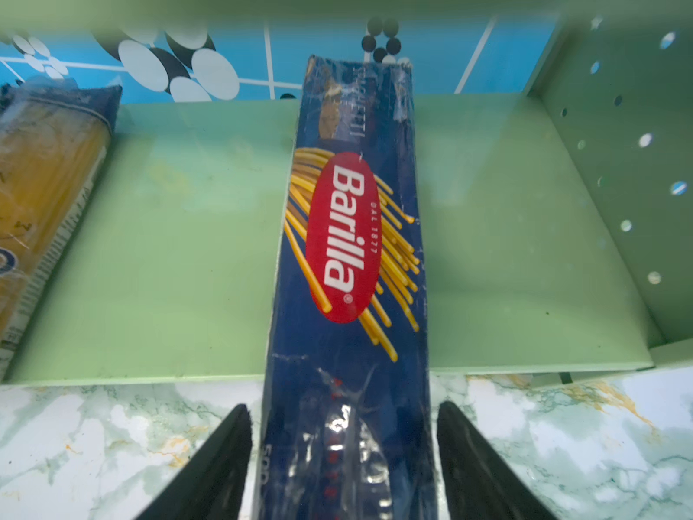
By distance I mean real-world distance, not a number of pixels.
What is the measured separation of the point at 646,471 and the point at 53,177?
0.449 m

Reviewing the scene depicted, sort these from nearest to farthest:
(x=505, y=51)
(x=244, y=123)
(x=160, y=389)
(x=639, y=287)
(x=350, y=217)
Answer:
(x=350, y=217) → (x=639, y=287) → (x=244, y=123) → (x=160, y=389) → (x=505, y=51)

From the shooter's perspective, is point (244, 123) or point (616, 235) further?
point (244, 123)

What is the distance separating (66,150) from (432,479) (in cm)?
24.0

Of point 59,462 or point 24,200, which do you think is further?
point 59,462

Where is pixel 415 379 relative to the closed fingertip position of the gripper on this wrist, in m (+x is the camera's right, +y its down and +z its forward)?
(0.027, -0.011, 0.004)

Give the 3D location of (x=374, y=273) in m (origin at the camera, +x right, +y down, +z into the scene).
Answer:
(0.011, 0.005, 0.115)

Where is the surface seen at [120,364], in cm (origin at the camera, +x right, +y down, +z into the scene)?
(-11.1, 4.7, 13.8)

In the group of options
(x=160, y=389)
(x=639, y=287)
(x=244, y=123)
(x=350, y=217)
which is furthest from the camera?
(x=160, y=389)

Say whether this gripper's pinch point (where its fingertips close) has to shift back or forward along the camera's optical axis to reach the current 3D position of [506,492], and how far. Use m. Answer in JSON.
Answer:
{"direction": "back", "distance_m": 0.036}

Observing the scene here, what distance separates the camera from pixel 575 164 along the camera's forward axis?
8.13 inches

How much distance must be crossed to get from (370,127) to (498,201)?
0.321 feet

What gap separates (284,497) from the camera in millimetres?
84

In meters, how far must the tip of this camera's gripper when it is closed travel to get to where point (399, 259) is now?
0.060

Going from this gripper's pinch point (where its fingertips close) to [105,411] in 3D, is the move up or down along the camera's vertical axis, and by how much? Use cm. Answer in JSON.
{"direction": "down", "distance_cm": 6.9}

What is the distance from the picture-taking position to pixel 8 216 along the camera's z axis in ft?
0.455

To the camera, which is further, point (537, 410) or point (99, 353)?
point (537, 410)

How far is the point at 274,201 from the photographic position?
0.183 metres

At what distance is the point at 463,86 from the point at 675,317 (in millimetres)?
255

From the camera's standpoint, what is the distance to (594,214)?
0.618 ft

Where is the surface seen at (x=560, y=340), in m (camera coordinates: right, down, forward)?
(0.107, 0.038, 0.152)

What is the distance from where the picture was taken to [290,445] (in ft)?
0.292

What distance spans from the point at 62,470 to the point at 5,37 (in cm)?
46.4

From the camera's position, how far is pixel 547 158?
0.685 feet

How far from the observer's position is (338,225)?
0.122m

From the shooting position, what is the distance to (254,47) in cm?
30.6

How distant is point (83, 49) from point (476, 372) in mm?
509
